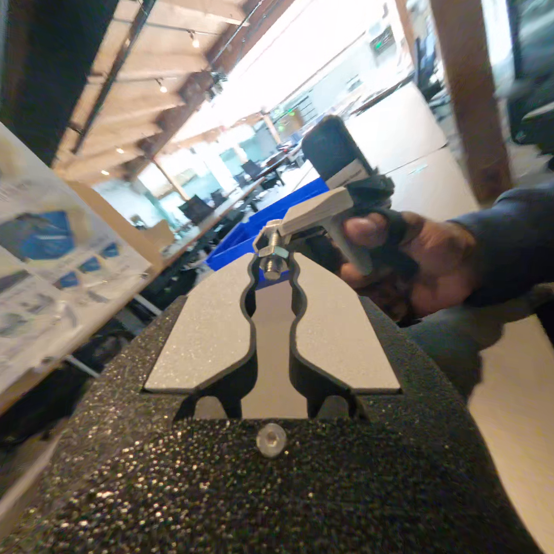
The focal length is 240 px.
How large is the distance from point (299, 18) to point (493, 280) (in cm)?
674.0

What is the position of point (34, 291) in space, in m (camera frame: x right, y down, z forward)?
(-0.371, 0.021, 0.363)

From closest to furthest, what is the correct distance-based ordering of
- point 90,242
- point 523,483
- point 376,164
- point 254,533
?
1. point 254,533
2. point 523,483
3. point 90,242
4. point 376,164

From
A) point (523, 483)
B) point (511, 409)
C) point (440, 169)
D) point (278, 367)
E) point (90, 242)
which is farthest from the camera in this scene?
point (440, 169)

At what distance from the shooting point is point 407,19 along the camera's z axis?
4.22 m

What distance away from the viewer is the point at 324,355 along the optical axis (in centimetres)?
7.1

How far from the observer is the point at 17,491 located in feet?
1.39

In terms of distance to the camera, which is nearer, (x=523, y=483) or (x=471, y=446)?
(x=471, y=446)

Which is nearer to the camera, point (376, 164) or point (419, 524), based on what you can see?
point (419, 524)

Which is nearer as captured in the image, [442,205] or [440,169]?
[442,205]

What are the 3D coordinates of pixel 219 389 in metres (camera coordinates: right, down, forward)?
(-0.016, 0.031, 0.065)

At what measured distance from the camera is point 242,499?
41mm

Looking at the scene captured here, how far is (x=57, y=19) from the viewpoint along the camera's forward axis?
1.97 m

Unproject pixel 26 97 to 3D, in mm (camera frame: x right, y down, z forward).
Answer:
(-2724, -1952, 2584)

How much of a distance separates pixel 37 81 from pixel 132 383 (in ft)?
12.90

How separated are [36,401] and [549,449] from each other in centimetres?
212.2

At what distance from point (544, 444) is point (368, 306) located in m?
0.15

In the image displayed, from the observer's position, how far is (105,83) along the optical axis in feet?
11.98

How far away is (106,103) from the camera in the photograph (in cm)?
459.9

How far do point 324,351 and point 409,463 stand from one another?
1.24 inches

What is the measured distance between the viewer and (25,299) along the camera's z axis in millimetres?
354

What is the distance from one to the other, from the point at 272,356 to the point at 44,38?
3500 mm

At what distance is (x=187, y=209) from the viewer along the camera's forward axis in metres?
3.33
